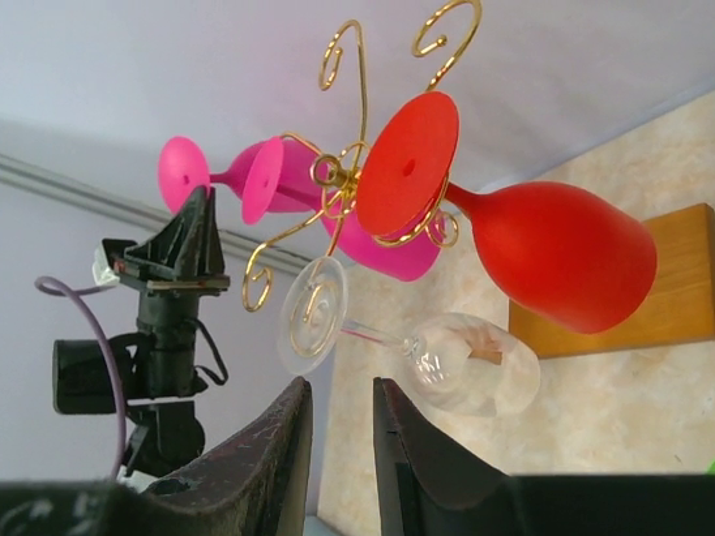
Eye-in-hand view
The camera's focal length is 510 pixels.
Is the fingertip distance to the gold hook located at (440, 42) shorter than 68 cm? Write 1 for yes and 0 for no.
1
